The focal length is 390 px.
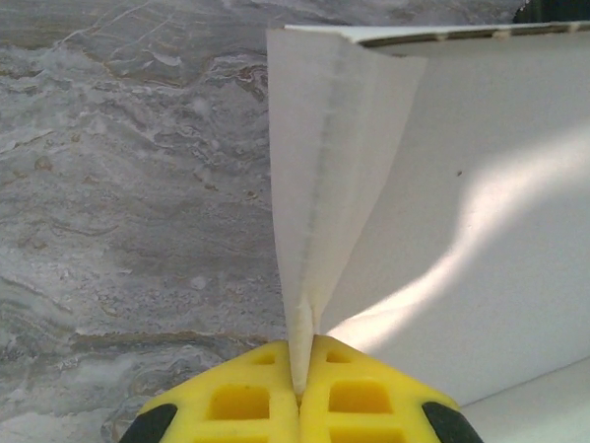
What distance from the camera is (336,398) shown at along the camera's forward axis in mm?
71

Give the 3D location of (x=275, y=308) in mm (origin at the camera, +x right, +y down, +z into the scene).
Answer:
(-14, 63, 281)

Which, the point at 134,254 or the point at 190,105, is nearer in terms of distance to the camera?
the point at 134,254

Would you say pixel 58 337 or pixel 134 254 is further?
pixel 134 254

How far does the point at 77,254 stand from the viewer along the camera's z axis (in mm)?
283

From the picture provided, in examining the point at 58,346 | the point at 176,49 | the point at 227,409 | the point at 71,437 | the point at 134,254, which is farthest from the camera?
the point at 176,49

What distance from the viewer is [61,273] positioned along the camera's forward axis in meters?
0.275

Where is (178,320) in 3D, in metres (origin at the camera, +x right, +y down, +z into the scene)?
(-0.081, 0.069, 0.270)

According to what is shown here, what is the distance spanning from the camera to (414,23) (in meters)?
0.456

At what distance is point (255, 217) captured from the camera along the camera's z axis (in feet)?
1.029

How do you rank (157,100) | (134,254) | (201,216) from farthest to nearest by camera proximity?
1. (157,100)
2. (201,216)
3. (134,254)

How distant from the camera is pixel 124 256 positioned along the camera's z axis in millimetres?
286

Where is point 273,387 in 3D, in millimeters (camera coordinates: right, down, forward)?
(-4, 30, 69)

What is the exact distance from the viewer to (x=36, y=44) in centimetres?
37.4

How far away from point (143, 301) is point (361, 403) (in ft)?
0.772

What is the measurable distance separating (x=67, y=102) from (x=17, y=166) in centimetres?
7.5

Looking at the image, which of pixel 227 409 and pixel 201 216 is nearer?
pixel 227 409

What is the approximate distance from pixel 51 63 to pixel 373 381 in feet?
1.396

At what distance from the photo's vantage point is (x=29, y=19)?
0.389 m

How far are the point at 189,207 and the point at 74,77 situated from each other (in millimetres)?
183

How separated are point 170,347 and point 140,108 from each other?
21.8cm

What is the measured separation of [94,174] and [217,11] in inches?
9.37

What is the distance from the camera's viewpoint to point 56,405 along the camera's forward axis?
0.781 ft
